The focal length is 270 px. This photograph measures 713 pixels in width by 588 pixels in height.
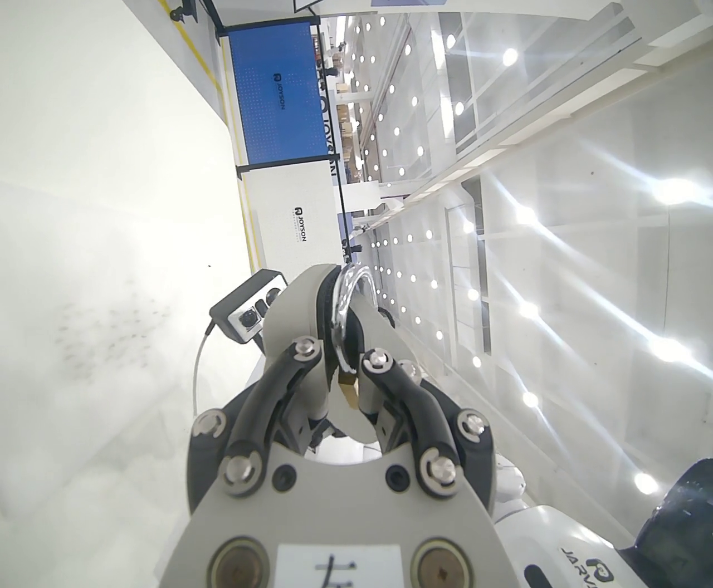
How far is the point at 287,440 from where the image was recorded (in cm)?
8.0

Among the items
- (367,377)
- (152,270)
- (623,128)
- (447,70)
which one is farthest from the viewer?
(447,70)

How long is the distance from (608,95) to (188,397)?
460.2 cm

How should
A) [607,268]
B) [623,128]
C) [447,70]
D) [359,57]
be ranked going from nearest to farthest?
[623,128]
[607,268]
[447,70]
[359,57]

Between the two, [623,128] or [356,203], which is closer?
[623,128]

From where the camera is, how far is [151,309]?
0.29 m

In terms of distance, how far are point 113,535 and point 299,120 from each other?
342.2cm

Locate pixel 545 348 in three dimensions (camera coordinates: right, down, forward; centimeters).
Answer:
(309.2, 83.8, 402.2)

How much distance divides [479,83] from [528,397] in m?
5.11

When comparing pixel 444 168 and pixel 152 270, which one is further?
pixel 444 168

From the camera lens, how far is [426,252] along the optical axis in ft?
19.84

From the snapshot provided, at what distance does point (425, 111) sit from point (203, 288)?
561.0 cm

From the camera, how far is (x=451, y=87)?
13.739 feet

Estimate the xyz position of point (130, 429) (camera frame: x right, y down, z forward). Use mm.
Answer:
(-201, 125, 235)

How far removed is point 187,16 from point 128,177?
2.88 meters

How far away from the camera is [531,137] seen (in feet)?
11.73

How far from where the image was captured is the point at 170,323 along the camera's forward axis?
32.0cm

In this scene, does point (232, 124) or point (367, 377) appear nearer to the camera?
point (367, 377)

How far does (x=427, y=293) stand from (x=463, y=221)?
1932mm

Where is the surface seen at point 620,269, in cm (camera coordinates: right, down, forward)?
(326.2, -30.0, 296.1)

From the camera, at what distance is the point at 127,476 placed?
224 millimetres

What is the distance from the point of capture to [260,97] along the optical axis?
109.56 inches

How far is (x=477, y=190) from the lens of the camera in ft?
15.11
